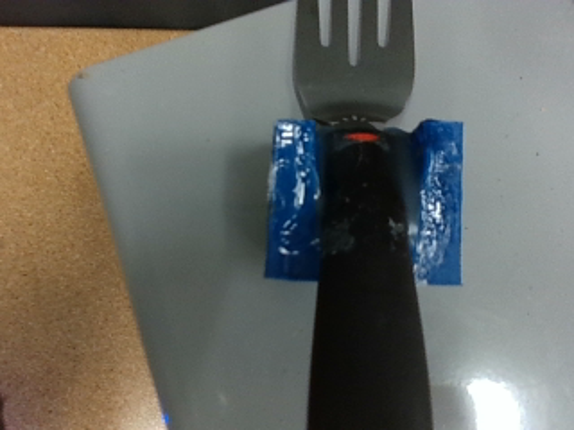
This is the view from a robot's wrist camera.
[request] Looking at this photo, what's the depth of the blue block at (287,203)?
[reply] 5.4 inches
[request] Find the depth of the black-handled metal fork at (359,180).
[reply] 5.5 inches
